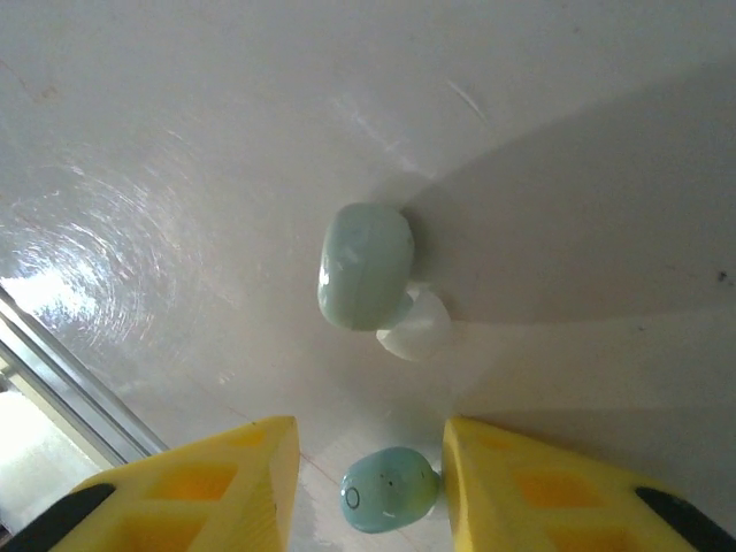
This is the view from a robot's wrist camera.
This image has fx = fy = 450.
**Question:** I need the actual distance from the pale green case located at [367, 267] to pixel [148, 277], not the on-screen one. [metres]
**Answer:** 0.078

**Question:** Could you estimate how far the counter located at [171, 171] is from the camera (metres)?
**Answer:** 0.094

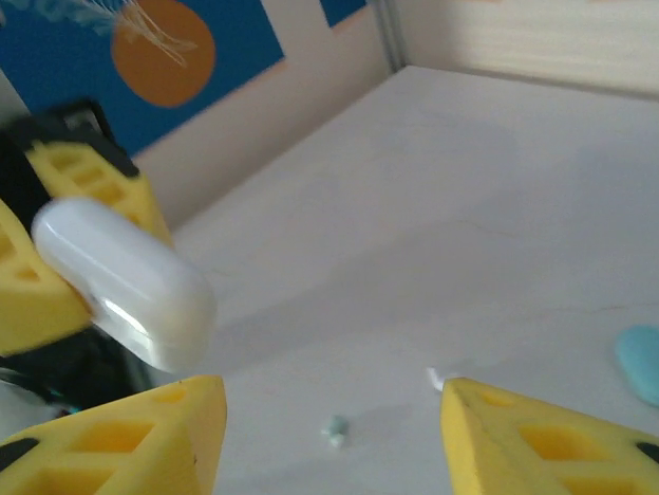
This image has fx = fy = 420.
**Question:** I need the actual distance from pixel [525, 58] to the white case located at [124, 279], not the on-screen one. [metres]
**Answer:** 0.736

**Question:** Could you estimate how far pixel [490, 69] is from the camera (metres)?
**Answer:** 0.730

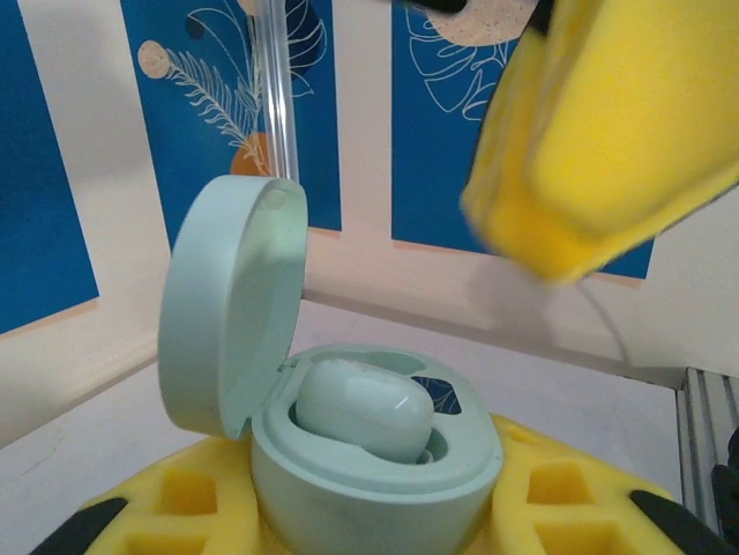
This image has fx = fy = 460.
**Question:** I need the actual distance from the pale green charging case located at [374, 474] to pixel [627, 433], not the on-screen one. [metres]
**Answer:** 0.598

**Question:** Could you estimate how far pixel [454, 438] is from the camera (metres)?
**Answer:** 0.066

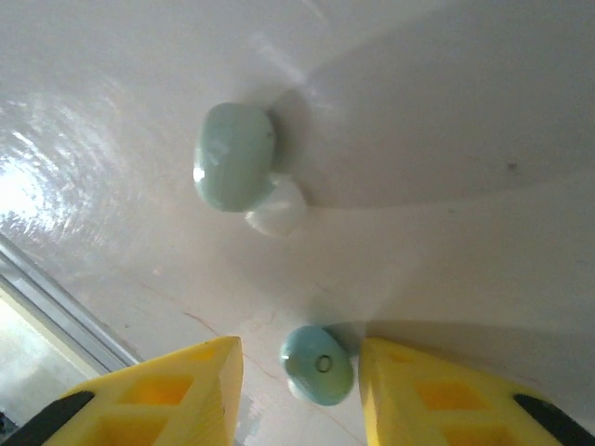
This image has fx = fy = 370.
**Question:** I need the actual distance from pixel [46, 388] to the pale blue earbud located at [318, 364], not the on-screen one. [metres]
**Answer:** 0.335

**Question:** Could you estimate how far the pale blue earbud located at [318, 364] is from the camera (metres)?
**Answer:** 0.089

